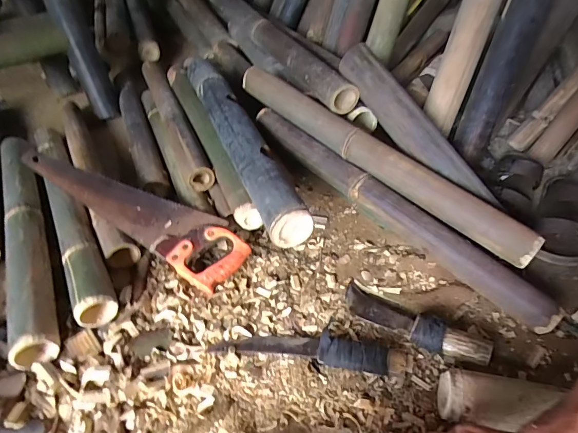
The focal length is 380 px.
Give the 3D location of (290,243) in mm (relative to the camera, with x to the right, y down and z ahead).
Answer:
(2, 44, 618)

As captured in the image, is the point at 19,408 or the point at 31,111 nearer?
the point at 19,408

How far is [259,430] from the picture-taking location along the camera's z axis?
51.2 centimetres

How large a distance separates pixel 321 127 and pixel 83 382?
588 mm

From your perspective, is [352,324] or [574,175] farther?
[574,175]

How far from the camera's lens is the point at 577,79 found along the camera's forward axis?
0.852 metres

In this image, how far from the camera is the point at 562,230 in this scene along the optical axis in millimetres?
702

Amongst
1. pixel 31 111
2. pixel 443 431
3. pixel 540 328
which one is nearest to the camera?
pixel 443 431

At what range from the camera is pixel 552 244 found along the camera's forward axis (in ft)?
2.342

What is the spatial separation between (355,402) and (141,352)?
0.329 metres

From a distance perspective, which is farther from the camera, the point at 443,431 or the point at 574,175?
the point at 574,175

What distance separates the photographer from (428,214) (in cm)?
67.8

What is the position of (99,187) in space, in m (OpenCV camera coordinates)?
(-0.369, -0.056, 0.743)

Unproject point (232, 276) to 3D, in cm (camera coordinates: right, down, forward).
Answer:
(-10.2, 10.8, 69.1)

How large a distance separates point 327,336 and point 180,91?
29.25 inches

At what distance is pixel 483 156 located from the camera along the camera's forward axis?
2.791 feet

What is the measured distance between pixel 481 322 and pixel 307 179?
46.2 cm

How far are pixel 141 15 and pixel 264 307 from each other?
4.274 ft

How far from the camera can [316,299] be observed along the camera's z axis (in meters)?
0.658

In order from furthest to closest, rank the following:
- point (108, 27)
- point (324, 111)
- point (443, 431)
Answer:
point (108, 27)
point (324, 111)
point (443, 431)

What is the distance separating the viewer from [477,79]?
0.825 m

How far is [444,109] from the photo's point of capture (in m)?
0.891

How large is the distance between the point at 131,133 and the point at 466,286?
0.838 m
